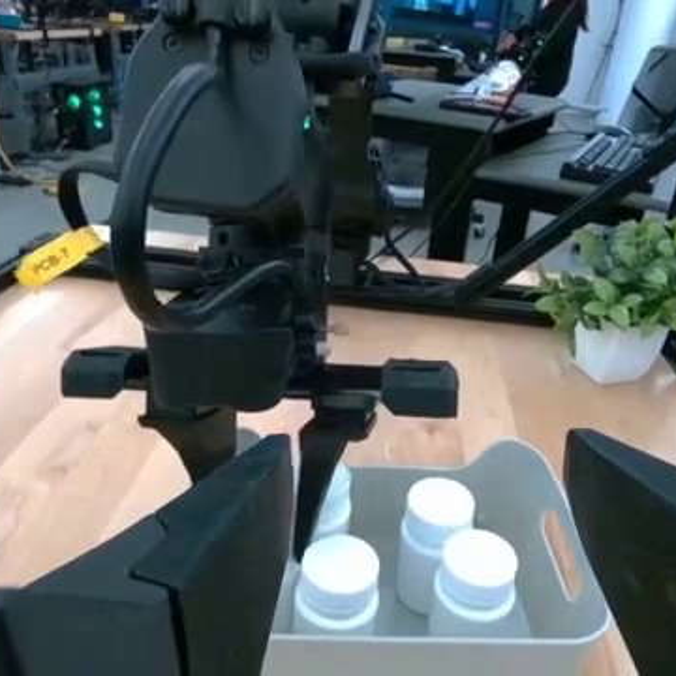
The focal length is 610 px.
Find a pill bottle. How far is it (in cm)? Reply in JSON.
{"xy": [474, 575], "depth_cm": 28.4}
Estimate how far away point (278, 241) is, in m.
0.260
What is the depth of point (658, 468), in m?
0.085
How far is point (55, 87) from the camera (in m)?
4.235
